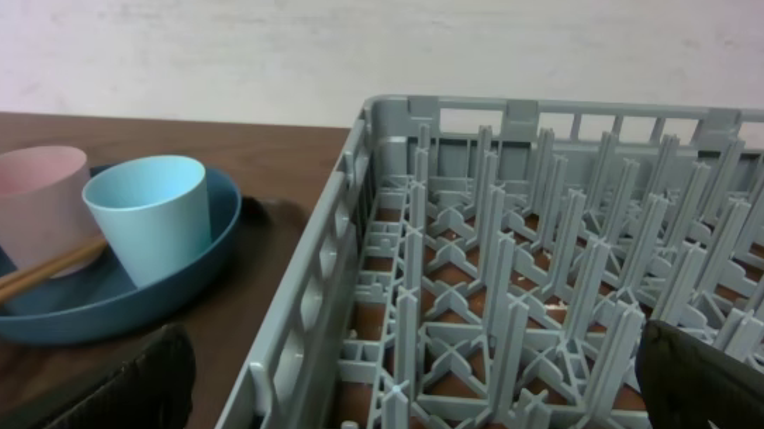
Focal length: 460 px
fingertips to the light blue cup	262 millimeters
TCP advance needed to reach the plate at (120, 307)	154 millimeters
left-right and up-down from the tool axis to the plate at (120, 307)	178 millimeters to the left, 109 millimeters down
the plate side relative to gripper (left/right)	left
